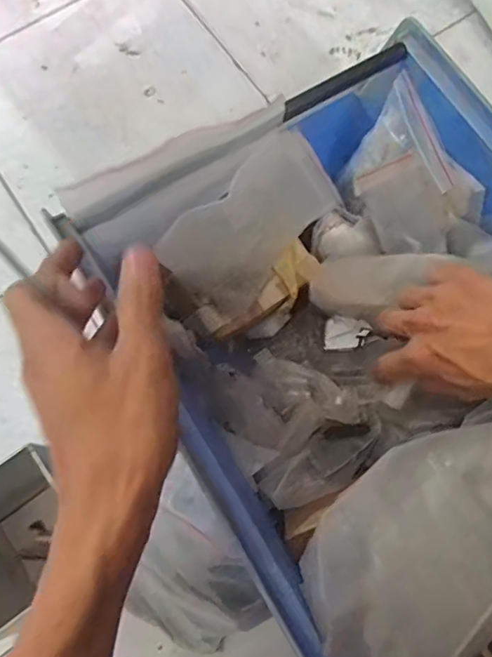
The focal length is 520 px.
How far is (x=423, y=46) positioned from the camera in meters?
0.40

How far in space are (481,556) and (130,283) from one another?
0.25 metres

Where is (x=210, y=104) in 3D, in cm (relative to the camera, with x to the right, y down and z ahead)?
(-4.0, -26.6, 64.3)

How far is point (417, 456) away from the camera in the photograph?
327 mm

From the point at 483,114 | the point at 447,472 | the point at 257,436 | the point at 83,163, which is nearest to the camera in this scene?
the point at 447,472

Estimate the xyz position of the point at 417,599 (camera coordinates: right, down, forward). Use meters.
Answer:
(0.099, 0.157, 0.288)

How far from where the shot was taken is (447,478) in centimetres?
31.9

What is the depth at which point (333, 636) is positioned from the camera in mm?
276

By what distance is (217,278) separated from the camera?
44.2 cm

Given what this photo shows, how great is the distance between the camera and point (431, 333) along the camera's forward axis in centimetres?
35.5

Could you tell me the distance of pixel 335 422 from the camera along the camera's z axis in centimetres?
44.6

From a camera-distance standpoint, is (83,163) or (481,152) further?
(83,163)

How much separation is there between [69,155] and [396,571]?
55.7cm

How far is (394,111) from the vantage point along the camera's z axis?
17.14 inches

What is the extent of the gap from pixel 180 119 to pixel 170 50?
0.10 m

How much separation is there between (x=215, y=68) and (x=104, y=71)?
13.5 centimetres

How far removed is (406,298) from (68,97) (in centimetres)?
49.1

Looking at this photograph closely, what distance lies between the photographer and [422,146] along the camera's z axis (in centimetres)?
41.8

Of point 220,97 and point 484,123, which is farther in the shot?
point 220,97

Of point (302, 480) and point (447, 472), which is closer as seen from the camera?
point (447, 472)

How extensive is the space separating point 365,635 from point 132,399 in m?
0.19

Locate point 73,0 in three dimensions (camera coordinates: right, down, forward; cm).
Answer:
(-21.5, -41.2, 70.1)

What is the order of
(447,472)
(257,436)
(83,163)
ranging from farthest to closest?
(83,163)
(257,436)
(447,472)
